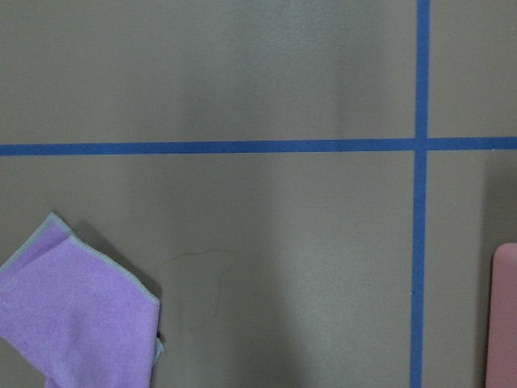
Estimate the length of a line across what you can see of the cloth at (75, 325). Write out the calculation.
True size ≈ 12.0 cm
Edge pixels: (36, 367), (127, 271)
Size in the image = √((127 - 36)² + (367 - 271)²) = 132 px
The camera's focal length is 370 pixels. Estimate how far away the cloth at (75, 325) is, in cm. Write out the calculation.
Distance = focal length · true size / size in the image = 370 · 12.0 / 132 = 33.6 cm
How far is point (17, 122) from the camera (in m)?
0.333
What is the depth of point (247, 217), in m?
0.321
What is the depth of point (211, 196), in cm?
32.3
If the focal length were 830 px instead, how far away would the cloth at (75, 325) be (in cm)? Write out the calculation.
Distance = focal length · true size / size in the image = 830 · 12.0 / 132 = 75.5 cm
